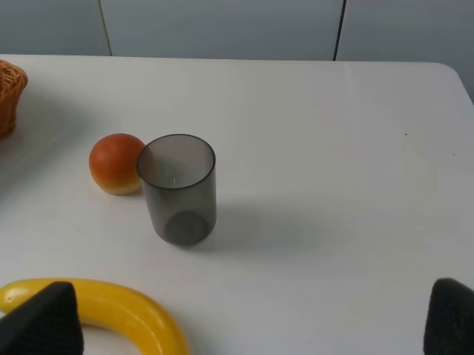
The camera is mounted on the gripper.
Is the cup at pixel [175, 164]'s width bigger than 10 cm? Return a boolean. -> False
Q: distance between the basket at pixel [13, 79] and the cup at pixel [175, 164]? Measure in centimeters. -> I'd say 24.4 cm.
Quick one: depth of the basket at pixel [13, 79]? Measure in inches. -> The camera is 20.7 in from the basket at pixel [13, 79].
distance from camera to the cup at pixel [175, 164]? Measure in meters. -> I'd estimate 0.430 m.
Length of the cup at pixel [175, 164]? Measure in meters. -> My estimate is 0.108 m.
